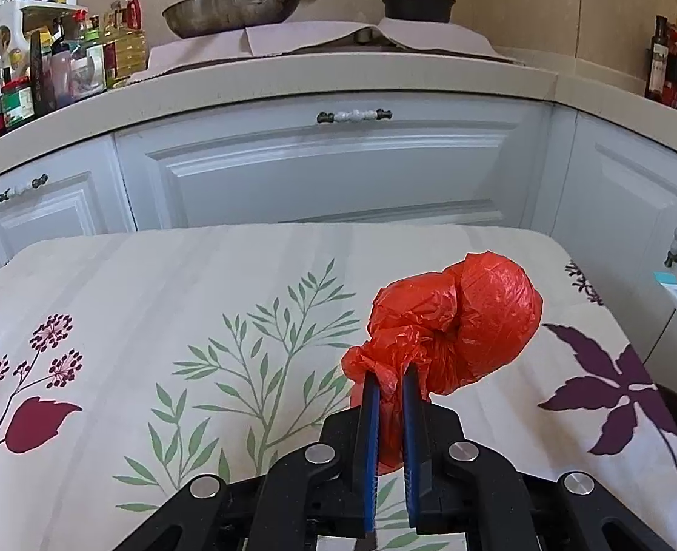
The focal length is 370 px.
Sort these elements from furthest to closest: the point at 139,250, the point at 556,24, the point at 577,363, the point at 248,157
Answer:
the point at 556,24
the point at 248,157
the point at 139,250
the point at 577,363

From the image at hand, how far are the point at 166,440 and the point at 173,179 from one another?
0.476 meters

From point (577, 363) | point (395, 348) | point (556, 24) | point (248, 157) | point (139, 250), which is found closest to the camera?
point (395, 348)

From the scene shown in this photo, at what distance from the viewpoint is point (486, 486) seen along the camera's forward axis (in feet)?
0.196

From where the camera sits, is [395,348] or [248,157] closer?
[395,348]

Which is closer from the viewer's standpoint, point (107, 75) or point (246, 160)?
point (246, 160)

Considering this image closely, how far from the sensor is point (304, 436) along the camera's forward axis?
196 mm

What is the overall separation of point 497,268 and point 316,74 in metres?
0.489

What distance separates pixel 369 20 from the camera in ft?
3.041

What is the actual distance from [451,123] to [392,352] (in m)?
0.595

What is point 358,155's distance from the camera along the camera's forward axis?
602 mm

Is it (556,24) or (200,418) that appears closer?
(200,418)

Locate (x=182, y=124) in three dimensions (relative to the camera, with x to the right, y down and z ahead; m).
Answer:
(-0.247, -0.232, 0.507)

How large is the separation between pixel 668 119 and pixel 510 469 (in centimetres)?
58.2

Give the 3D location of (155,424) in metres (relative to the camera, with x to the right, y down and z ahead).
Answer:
(-0.119, 0.091, 0.202)

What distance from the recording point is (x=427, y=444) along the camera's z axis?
77 millimetres

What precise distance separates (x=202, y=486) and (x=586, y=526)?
0.077 m

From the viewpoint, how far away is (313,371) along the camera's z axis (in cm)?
23.6

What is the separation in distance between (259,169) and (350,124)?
0.535 ft

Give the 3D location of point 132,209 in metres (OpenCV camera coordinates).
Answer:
(-0.360, -0.115, 0.567)

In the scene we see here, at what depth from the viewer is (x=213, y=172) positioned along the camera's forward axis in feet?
1.853

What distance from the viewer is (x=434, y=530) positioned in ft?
0.203

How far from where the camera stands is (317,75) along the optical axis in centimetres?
50.0
